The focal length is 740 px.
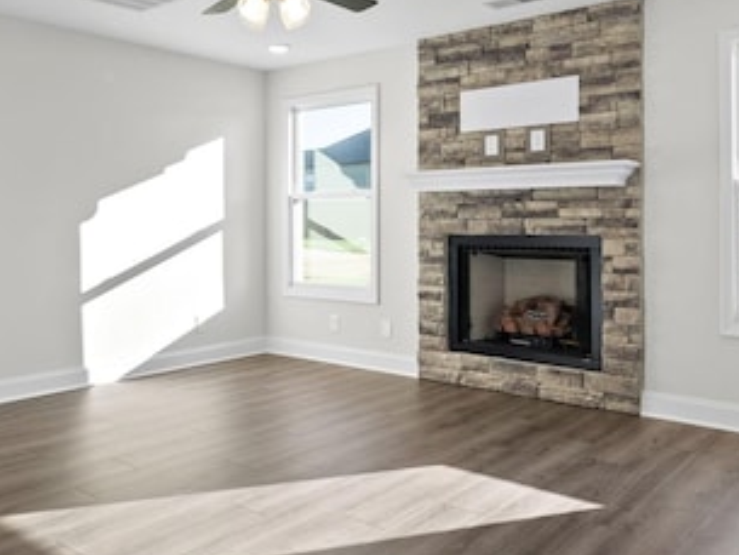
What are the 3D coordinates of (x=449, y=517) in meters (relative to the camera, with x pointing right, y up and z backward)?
(0.30, -0.96, -3.15)

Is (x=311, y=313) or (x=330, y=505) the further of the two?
(x=311, y=313)

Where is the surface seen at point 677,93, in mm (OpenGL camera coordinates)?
(1863, 1148, -4675)

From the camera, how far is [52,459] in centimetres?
367

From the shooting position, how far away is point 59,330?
5110 millimetres

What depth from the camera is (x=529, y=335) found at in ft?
18.1

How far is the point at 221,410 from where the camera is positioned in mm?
4698

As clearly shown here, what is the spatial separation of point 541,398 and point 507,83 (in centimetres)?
221

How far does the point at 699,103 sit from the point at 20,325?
461 cm

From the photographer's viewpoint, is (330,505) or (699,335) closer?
(330,505)

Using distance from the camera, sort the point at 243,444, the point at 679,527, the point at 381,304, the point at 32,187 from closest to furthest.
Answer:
the point at 679,527, the point at 243,444, the point at 32,187, the point at 381,304

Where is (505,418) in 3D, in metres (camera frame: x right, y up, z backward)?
(0.81, -0.85, -4.76)

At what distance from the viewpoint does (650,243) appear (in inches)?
191

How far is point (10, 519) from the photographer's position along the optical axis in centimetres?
293

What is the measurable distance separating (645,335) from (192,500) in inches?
120

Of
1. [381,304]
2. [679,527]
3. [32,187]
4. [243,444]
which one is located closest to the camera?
[679,527]

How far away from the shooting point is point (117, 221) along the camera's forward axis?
215 inches

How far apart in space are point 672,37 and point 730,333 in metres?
1.81

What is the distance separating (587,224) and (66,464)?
3.50m

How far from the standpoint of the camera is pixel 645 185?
4.84 metres

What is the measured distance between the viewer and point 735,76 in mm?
4499

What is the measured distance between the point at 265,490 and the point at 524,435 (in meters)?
1.69

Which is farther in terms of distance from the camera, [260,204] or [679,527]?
[260,204]
